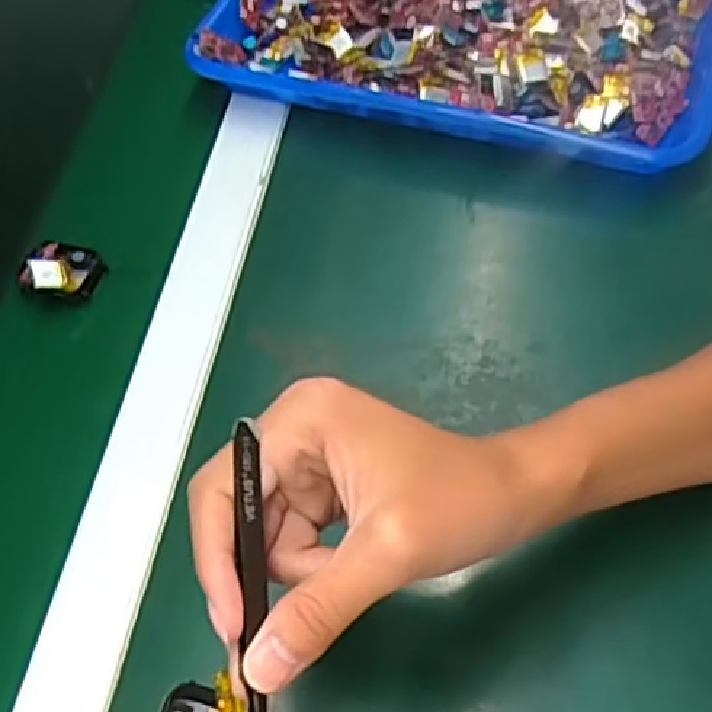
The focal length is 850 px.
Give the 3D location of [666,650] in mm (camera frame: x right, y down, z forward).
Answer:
(135, 127, 347)

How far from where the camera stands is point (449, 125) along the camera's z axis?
555mm

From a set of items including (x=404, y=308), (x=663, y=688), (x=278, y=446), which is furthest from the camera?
(x=404, y=308)

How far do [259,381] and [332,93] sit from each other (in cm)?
20.8

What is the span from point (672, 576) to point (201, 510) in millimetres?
218

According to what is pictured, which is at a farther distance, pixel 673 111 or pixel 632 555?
pixel 673 111

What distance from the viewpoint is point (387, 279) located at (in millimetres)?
503

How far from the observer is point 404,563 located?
26.0 cm

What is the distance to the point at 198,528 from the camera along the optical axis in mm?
273

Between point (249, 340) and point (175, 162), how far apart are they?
216 mm

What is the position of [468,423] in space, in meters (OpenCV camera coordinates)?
(0.057, 0.036, 0.431)

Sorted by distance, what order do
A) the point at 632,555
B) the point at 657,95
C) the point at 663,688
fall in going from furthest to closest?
the point at 657,95, the point at 632,555, the point at 663,688

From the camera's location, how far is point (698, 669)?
0.339 metres

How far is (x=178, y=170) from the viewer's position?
2.082 feet

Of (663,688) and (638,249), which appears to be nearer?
(663,688)

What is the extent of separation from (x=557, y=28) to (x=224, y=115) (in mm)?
221

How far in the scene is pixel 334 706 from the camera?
35.4 centimetres

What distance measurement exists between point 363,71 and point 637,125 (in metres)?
0.174

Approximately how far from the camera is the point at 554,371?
0.448m

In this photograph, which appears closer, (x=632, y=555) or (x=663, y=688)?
(x=663, y=688)

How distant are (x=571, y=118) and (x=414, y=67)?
4.07 inches

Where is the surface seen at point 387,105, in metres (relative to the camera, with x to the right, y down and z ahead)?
(0.020, -0.146, 0.560)

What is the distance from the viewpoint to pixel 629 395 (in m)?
0.333
